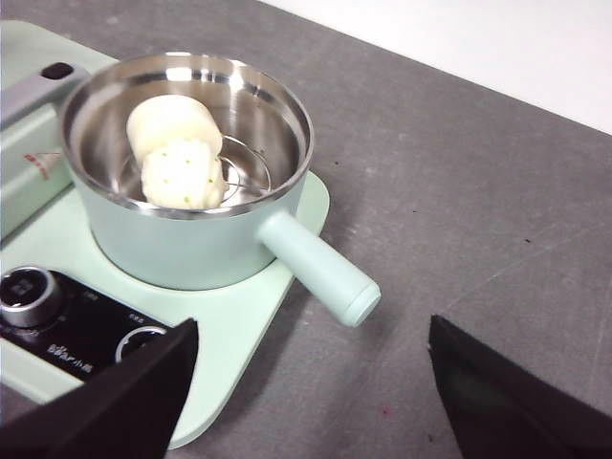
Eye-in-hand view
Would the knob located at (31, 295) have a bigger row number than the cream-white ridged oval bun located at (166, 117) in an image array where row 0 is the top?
yes
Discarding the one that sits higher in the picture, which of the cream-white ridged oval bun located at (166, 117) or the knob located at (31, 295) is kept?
the knob
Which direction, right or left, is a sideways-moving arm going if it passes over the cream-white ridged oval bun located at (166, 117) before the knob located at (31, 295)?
left
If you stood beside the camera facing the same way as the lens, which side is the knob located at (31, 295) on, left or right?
left
